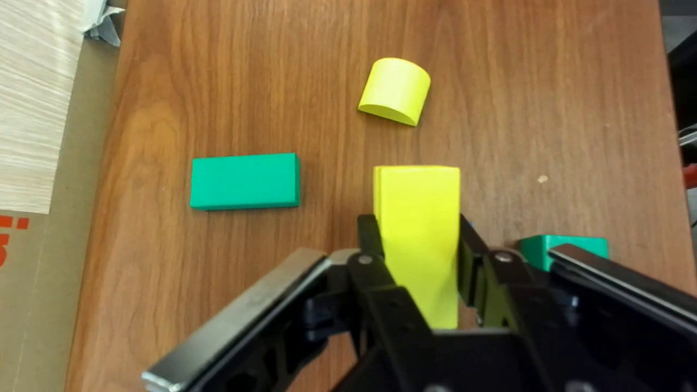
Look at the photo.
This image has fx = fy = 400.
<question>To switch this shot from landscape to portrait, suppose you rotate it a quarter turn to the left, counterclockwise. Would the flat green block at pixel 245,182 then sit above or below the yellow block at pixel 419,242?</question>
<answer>Below.</answer>
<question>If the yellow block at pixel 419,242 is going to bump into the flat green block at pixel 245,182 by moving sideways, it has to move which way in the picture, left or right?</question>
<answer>Left.</answer>
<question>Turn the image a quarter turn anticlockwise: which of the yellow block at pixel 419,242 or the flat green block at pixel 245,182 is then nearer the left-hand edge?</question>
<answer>The flat green block.</answer>
